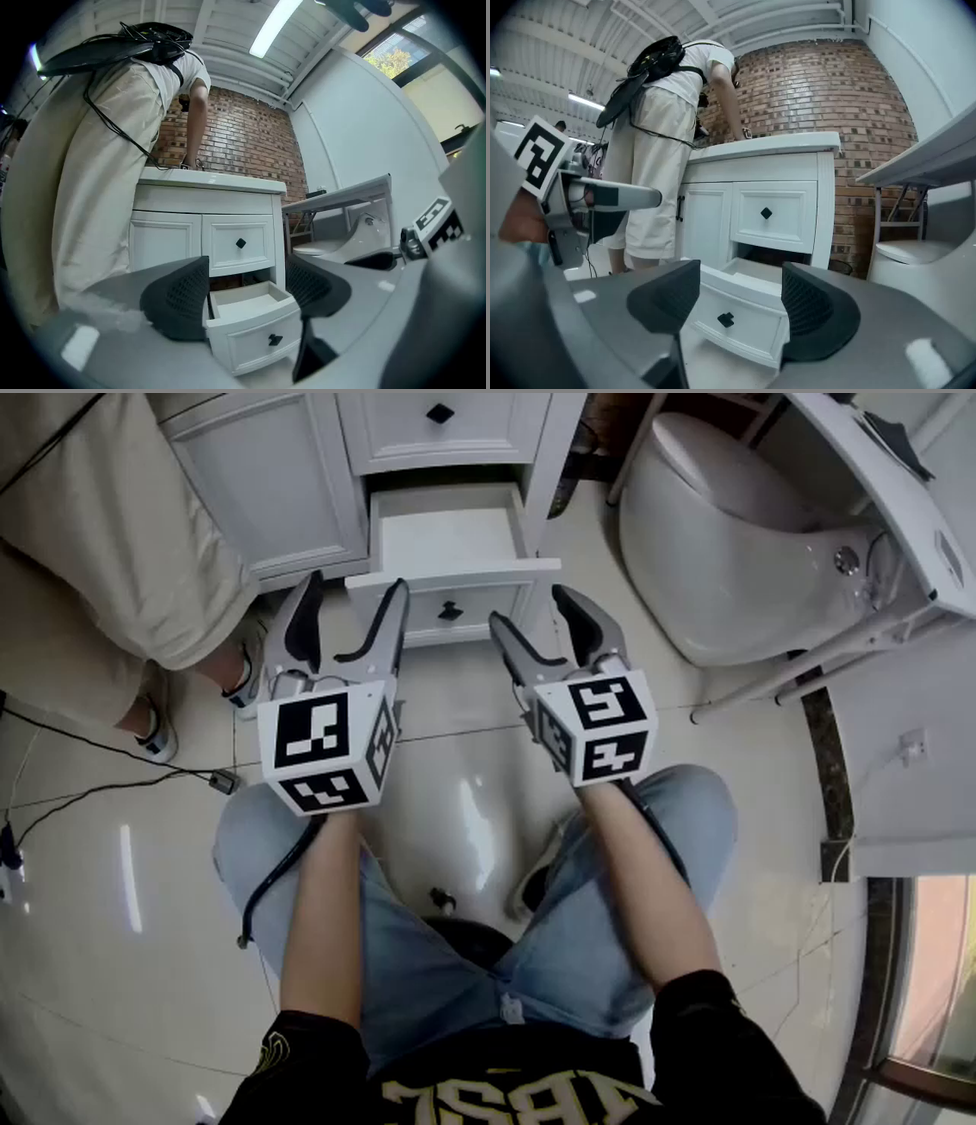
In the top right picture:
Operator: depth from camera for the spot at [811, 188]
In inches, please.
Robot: I'd estimate 13.7 in.
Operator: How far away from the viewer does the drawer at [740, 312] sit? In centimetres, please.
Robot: The camera is 19.7 cm from the drawer at [740, 312].
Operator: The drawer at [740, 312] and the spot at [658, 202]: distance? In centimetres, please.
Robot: Around 24.7 cm, point to point.
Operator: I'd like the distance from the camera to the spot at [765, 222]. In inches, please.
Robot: 16.3 in from the camera.
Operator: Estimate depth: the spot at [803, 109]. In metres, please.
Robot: It's about 0.795 m away.
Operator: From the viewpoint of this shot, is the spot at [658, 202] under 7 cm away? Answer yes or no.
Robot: No.
